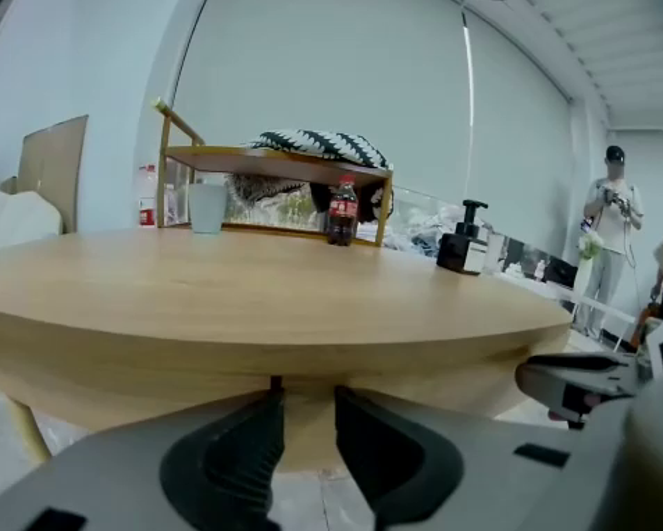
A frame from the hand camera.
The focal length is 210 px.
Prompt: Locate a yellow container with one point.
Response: I can't spot any yellow container.

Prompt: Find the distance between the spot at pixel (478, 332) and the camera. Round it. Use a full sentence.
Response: The range from the camera to the spot at pixel (478, 332) is 11 cm.

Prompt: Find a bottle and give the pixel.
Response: (342, 213)

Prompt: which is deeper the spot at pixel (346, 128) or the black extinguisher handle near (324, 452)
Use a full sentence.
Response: No black extinguisher handle in view, so I can't say.

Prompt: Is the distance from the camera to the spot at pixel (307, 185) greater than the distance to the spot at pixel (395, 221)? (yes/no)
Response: no

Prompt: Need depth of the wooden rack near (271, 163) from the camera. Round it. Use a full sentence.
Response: Seen from the camera, the wooden rack near (271, 163) lies at a depth of 57 cm.

